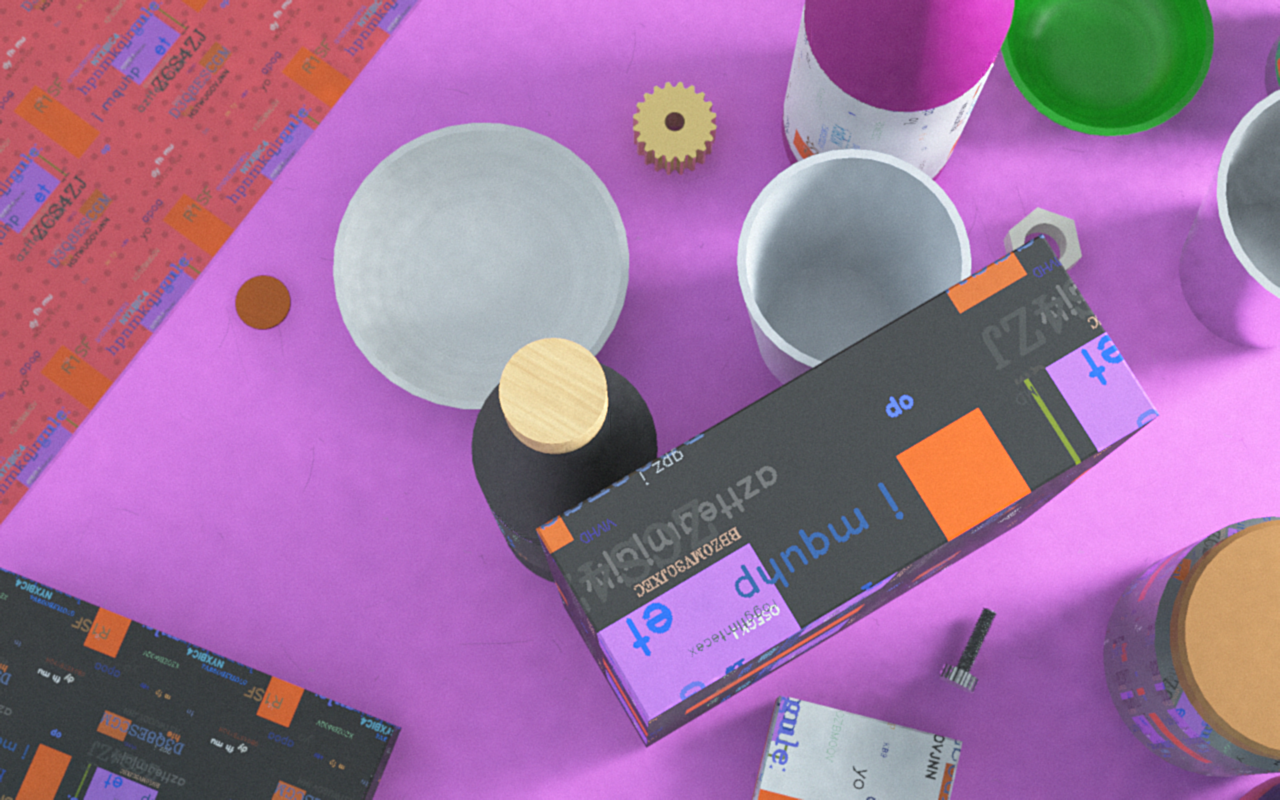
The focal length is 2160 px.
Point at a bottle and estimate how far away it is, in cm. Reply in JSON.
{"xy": [555, 440], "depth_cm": 59.9}
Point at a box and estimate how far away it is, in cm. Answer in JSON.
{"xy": [842, 489], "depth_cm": 60.1}
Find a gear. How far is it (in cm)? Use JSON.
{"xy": [677, 114], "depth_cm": 84.3}
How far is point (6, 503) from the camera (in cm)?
175.4
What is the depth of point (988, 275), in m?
0.613
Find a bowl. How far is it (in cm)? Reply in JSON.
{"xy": [477, 258], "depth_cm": 84.3}
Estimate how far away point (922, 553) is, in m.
0.598
